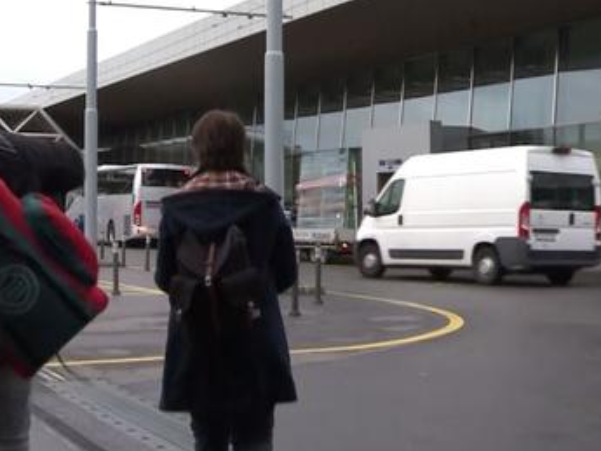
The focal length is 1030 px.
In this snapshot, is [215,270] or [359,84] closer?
[215,270]

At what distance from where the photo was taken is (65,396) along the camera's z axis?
25.3 ft

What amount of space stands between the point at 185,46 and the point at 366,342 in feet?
91.1

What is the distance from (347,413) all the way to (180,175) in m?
28.2

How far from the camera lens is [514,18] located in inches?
1167

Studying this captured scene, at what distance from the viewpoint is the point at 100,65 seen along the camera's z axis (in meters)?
45.4

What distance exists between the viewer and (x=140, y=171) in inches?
1363

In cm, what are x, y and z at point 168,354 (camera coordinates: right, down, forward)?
(-52, 51, 408)

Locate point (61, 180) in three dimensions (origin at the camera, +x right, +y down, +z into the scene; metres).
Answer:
(-0.83, -0.16, 3.55)

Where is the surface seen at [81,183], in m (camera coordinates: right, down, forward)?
(-0.77, -0.15, 3.61)

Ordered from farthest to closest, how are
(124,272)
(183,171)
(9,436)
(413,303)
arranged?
1. (183,171)
2. (124,272)
3. (413,303)
4. (9,436)

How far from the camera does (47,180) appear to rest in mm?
3500

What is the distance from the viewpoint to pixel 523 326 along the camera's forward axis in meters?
12.4

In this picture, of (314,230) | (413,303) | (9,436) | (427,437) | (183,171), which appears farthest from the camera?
(183,171)

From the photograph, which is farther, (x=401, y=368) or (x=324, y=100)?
(x=324, y=100)

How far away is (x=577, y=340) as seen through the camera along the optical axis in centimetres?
1113

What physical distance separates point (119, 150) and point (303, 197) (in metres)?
36.8

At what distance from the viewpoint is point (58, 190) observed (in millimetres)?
3578

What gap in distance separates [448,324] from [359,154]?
53.0 ft

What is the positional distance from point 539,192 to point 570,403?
35.8 ft

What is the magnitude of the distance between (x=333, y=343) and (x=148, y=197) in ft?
79.9

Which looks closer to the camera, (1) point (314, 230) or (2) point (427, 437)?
(2) point (427, 437)

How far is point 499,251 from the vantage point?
18.5 m
